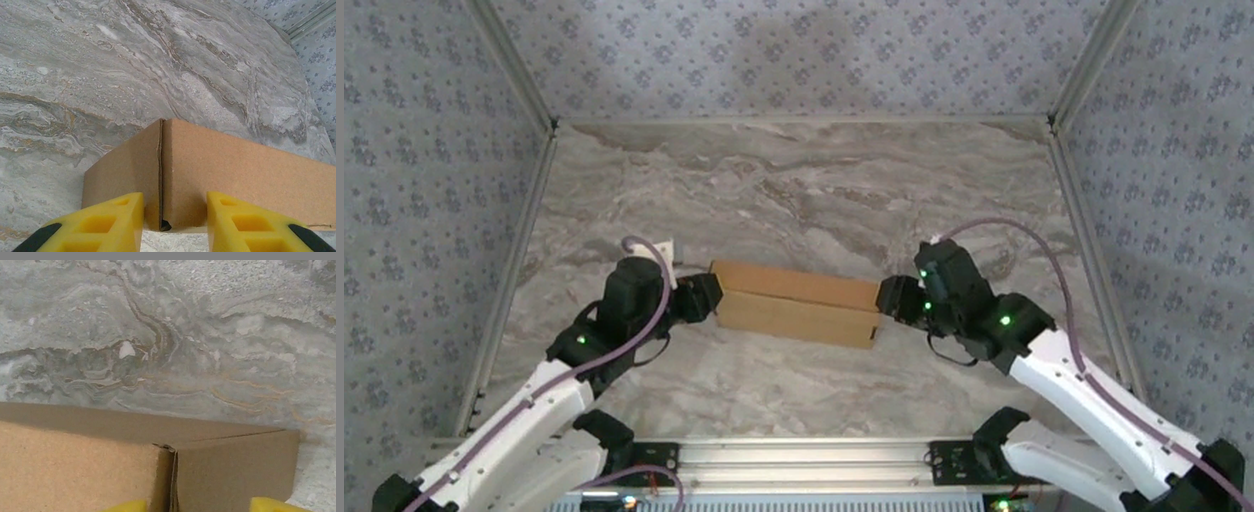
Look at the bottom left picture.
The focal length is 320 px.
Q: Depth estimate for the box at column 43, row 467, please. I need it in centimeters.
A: It's about 12.6 centimeters away.
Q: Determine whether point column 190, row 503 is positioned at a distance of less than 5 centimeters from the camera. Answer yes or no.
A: no
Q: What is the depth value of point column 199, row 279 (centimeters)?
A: It's 28.7 centimeters away.
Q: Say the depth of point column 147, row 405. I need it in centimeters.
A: 30.9 centimeters or so.
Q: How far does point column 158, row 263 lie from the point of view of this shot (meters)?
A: Somewhere near 0.317 meters.
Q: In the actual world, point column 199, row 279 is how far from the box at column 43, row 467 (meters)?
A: About 0.220 meters apart.
